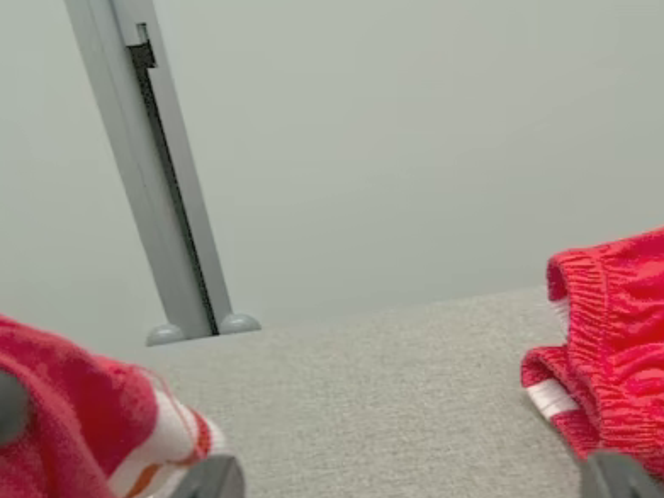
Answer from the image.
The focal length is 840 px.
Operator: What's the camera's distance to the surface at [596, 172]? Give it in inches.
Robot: The surface at [596, 172] sits about 30.6 inches away.
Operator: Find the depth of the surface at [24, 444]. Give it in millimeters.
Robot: Looks like 119 millimeters.
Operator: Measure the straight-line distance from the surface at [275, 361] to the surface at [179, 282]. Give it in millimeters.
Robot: It comes to 407 millimeters.
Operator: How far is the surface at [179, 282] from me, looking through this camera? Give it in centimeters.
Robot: 81.4 centimeters.
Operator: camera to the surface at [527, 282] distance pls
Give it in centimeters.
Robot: It's about 80.8 centimeters away.
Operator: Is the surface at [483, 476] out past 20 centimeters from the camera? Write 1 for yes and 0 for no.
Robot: 1
